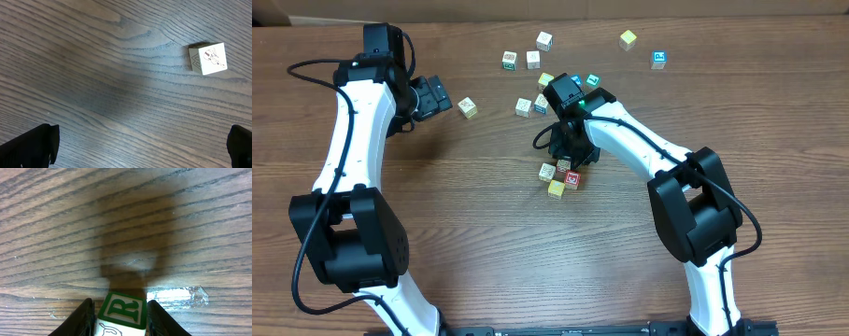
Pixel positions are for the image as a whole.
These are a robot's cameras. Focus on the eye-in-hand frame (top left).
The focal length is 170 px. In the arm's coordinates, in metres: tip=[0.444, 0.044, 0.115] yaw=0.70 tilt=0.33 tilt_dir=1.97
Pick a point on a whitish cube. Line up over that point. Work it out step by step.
Whitish cube: pixel (208, 58)
Going straight down, the gripper lands at: (126, 87)
Offset right in the image ≈ 0.090 m
Offset up in the image ≈ 0.038 m
Image right, in the arm's axes = (cos(yaw), sin(yaw)) = (cos(0.70), sin(0.70)) = (0.765, 0.644)
Image up, in the arm's axes = (-sin(yaw), cos(yaw)) = (-0.644, 0.765)
Move = offset right × image right + offset up × image up = 0.090 × (0.765, 0.644) + 0.038 × (-0.644, 0.765) = (0.044, 0.087) m
New position = tip + move = (0.444, 0.044) + (0.044, 0.087) = (0.488, 0.131) m
Length of the move = √(0.044² + 0.087²) = 0.097 m
Lined up before the move (within 0.02 m)? 0.097 ≥ 0.02, so no
